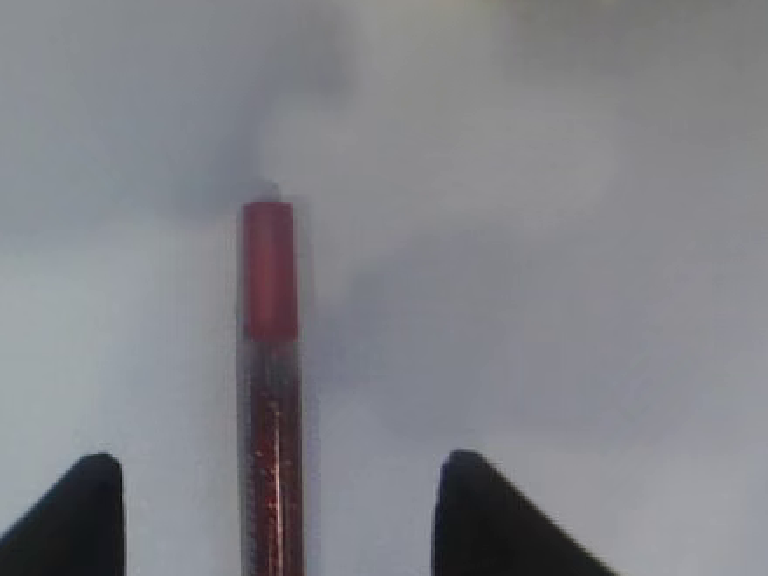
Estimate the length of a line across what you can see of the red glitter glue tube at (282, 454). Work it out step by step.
Actual span ≈ 1.4 cm
Opposite edges: (244, 456), (303, 454)
Apparent span = √((303 − 244)² + (456 − 454)²) = 59 px
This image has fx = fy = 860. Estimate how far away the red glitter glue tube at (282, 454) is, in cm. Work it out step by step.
Depth = focal length × actual span / apparent span = 860 × 1.4 / 59 = 20.4 cm
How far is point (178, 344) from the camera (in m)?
0.21
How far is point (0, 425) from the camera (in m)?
0.20
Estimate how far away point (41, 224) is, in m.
0.20
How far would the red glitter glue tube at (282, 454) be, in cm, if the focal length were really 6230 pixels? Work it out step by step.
Depth = focal length × actual span / apparent span = 6230 × 1.4 / 59 = 147.8 cm
